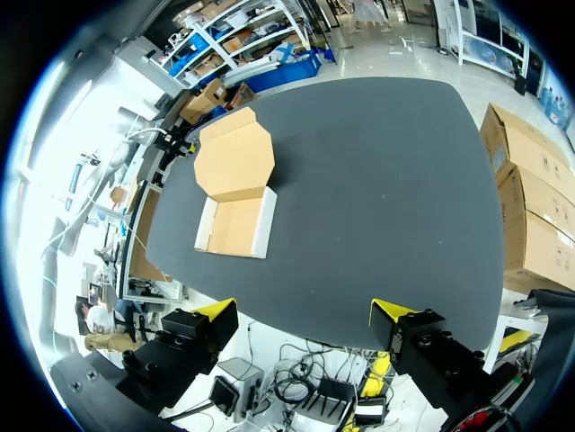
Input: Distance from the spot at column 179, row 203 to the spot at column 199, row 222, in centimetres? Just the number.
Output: 20
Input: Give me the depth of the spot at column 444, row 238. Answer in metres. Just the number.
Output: 0.25
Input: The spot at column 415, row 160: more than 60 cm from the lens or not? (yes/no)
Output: No
